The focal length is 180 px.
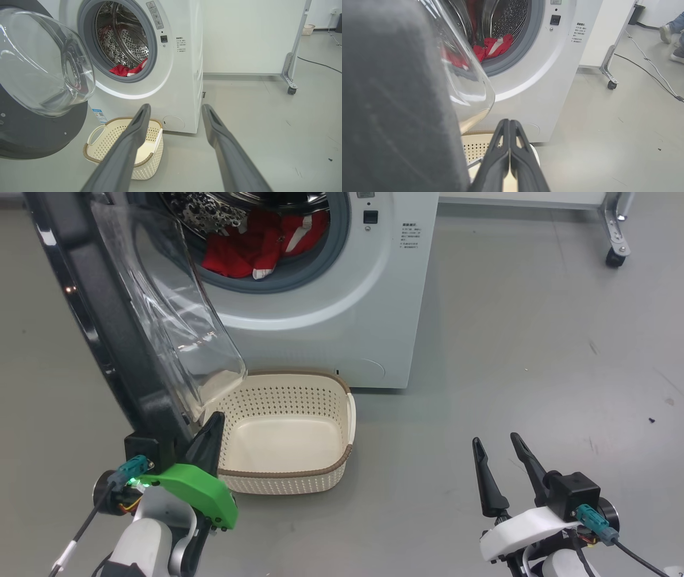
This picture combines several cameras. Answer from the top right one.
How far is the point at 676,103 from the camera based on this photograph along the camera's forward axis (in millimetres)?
1062

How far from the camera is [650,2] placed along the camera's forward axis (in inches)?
94.24

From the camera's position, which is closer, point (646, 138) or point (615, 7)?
point (646, 138)

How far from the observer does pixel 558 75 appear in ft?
1.539

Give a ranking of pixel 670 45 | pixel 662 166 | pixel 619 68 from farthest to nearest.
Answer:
pixel 670 45
pixel 619 68
pixel 662 166

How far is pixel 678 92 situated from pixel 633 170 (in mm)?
923

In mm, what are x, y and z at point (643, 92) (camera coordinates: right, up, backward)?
(823, 18, -1104)

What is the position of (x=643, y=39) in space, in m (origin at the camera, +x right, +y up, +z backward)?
(1.545, 0.665, -2.062)

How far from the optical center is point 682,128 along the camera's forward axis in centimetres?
86.8

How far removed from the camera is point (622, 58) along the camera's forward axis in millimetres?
1505

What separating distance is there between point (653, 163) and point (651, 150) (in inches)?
2.62

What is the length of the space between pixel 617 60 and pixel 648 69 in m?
0.245

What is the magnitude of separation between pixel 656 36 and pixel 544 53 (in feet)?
8.721

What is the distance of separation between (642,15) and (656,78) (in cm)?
182.8

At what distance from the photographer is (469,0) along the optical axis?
601 millimetres

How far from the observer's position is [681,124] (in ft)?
2.938

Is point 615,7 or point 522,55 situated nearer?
point 522,55

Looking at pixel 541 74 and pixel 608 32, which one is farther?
pixel 608 32

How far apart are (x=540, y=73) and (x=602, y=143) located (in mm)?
471

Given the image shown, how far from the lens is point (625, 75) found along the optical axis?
126.0 centimetres

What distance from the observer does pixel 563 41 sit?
41.2 cm

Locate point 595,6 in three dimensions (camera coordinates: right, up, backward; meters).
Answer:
(0.174, 0.189, -0.367)

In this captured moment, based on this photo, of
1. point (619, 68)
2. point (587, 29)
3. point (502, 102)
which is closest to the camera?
point (587, 29)
